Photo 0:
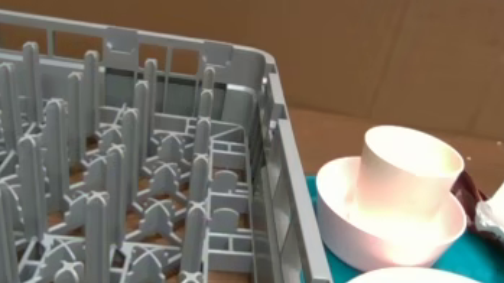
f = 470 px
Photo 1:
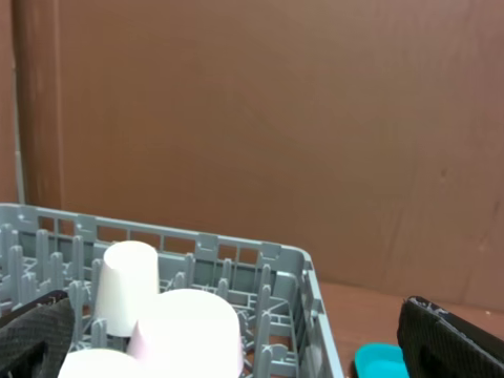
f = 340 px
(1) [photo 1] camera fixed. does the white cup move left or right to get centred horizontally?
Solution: Right.
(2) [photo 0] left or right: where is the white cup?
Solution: Right.
